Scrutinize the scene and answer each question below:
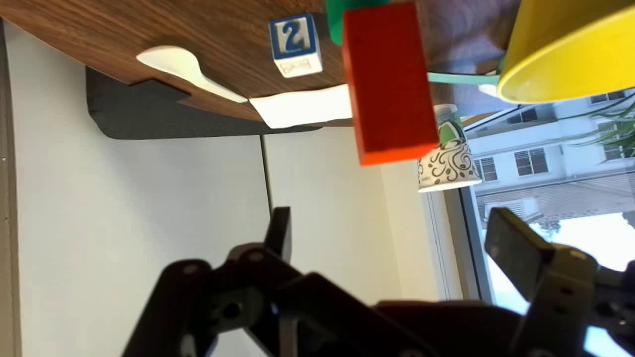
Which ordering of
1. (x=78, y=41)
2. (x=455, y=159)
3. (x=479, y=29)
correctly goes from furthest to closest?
(x=455, y=159) > (x=479, y=29) > (x=78, y=41)

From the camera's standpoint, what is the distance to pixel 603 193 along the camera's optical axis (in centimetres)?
289.0

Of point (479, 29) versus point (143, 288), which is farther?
point (143, 288)

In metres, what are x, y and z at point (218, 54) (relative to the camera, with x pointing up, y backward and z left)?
(0.099, -0.287, 0.080)

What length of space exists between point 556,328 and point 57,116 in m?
1.712

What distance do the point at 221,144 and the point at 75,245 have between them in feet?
2.272

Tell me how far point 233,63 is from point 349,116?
226mm

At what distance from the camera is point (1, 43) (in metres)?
1.364

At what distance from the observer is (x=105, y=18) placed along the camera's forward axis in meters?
0.224

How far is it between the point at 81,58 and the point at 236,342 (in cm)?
160.7

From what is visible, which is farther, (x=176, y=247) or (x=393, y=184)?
(x=393, y=184)

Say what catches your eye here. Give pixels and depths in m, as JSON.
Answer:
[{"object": "orange block", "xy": [389, 82], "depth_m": 0.141}]

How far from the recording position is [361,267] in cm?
183.2

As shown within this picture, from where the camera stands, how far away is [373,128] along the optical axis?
0.138 meters

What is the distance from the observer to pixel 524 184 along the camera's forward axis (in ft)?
10.716

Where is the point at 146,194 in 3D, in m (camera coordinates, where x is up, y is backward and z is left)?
(-0.058, -1.508, 0.720)

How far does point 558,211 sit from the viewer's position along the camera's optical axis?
3.082m

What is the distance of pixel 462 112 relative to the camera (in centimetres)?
56.3
